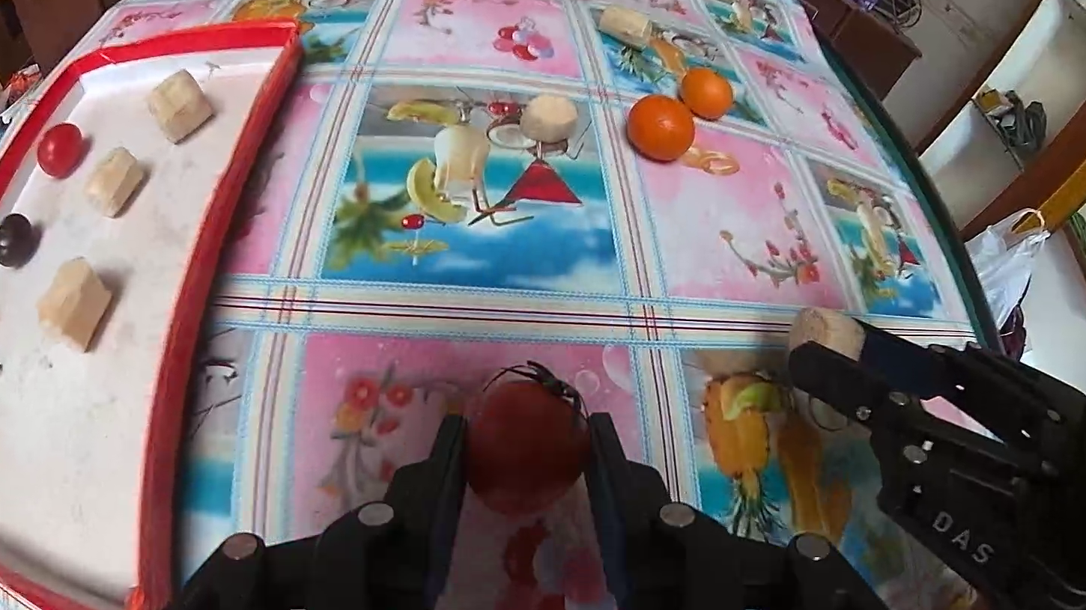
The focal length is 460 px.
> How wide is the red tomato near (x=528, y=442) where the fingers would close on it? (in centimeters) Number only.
2.9
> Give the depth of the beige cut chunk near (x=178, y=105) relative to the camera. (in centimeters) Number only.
15.7
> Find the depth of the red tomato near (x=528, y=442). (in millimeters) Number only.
99
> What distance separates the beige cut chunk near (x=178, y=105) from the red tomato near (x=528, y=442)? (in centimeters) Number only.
21.6
